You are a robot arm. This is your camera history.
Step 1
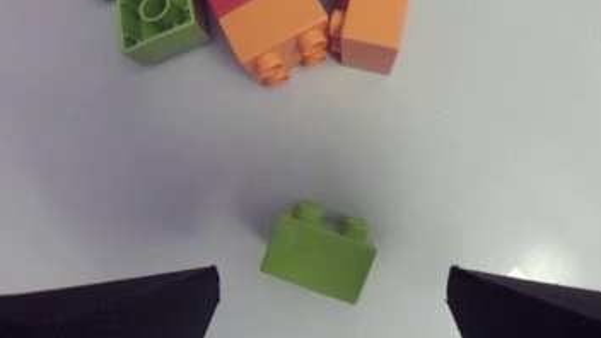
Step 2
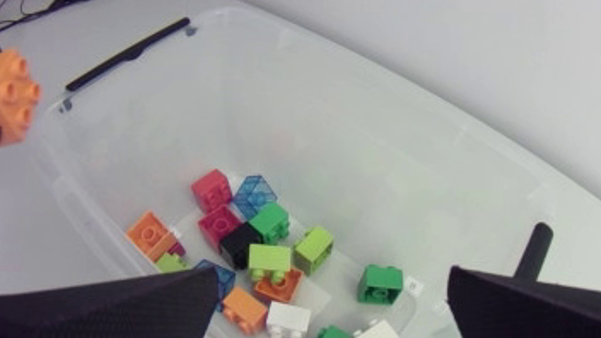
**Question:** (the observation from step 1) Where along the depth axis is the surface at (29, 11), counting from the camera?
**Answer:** 16.7 cm

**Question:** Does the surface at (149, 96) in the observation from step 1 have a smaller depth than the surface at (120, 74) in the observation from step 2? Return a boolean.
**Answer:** True

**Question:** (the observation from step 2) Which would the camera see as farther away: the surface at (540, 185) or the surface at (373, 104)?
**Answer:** The surface at (373, 104)

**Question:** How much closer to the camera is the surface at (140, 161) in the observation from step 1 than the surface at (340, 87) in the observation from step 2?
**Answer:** 10.5 cm

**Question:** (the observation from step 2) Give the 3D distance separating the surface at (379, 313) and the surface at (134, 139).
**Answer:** 24.8 cm

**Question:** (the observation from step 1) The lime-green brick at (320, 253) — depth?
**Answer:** 11.3 cm

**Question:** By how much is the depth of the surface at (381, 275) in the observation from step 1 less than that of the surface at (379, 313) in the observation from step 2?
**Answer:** 17.3 cm

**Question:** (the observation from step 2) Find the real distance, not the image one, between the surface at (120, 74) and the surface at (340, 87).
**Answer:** 15.3 cm

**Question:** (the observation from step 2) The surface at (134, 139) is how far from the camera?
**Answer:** 27.9 cm

